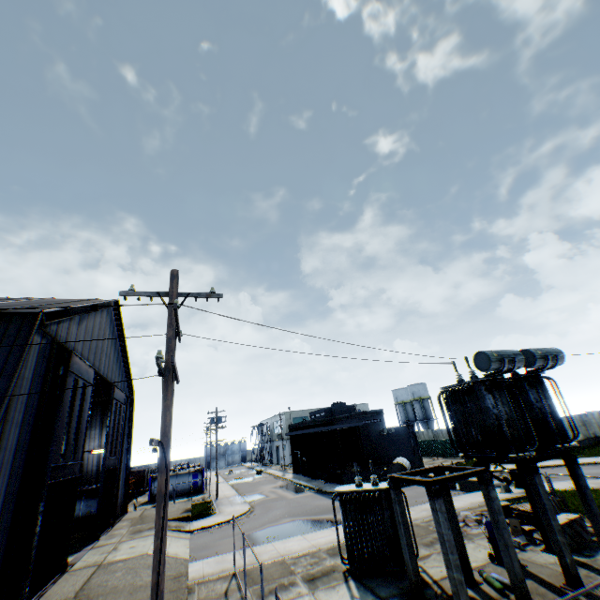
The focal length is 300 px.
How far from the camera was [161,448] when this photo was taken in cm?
586

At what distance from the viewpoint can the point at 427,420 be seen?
62938mm

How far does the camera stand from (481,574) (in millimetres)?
10711

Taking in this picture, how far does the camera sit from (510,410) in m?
11.5

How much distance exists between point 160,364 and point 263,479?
48.9 meters

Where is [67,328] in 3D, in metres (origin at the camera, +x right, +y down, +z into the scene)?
(-12.29, 1.51, 15.83)

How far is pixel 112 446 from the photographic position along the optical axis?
2453cm

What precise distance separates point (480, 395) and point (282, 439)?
2022 inches

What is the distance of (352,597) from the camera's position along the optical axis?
10625 mm

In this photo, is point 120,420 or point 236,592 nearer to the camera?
point 236,592

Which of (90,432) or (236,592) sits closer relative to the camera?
(236,592)

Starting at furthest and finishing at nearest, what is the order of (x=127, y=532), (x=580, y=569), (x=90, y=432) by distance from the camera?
(x=90, y=432), (x=127, y=532), (x=580, y=569)

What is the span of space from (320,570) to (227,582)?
4083 mm

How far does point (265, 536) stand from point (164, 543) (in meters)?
17.6

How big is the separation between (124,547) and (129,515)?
41.6ft

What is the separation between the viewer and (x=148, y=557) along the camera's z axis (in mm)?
16188

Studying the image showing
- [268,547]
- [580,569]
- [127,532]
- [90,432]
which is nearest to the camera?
[580,569]

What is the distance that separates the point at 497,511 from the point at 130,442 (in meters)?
33.3

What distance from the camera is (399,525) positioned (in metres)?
10.7

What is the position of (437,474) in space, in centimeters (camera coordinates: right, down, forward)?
(544, 692, 1188)

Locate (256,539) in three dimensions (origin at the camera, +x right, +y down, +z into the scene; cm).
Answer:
(-275, 1510, 1891)

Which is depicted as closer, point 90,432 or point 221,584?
point 221,584

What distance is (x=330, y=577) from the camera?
12.3m
